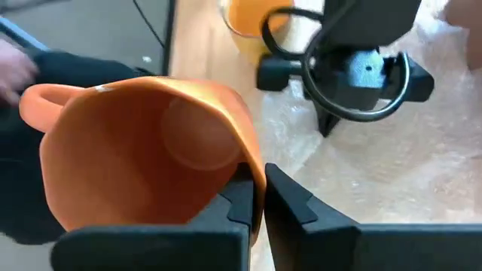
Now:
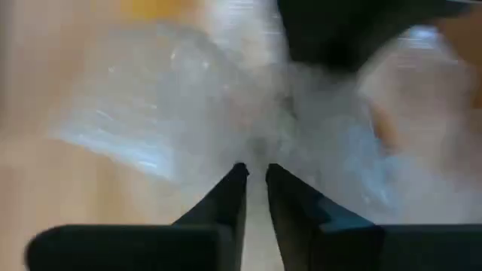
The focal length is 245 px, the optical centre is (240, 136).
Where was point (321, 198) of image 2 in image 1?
on the gripper
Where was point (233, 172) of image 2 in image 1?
on the gripper
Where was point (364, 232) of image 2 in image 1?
on the gripper
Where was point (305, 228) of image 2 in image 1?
on the gripper
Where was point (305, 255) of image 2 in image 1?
on the gripper
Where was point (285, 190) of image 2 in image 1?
on the gripper
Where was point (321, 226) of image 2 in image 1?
on the gripper
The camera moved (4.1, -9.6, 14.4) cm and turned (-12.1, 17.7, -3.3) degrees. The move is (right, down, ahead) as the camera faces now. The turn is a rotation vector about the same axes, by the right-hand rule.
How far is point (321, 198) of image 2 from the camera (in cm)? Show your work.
Same point in image 1: it moves with the camera, so can't triangulate
Estimated depth ≈ 7.2 cm
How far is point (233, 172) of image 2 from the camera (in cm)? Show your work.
Same point in image 1: it moves with the camera, so can't triangulate
Estimated depth ≈ 9.4 cm
